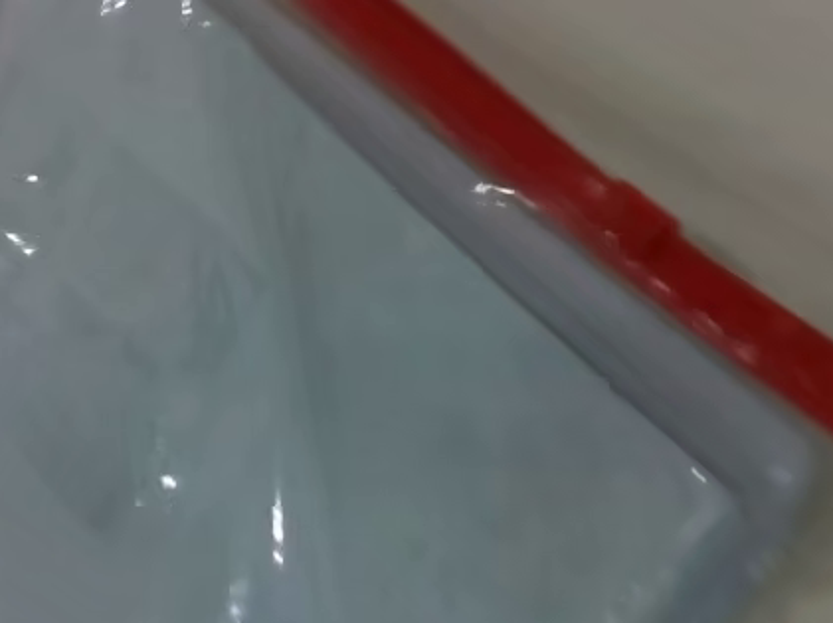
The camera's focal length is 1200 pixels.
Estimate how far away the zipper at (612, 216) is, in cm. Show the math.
True size ≈ 1.1 cm
Edges: (590, 247), (634, 189)
Apparent size = √((634 - 590)² + (247 - 189)²) = 73 px
Distance from the camera = focal length · true size / apparent size = 1200 · 1.1 / 73 = 18.1 cm
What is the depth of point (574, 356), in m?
0.20
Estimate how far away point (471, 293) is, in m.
0.21
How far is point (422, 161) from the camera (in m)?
0.22
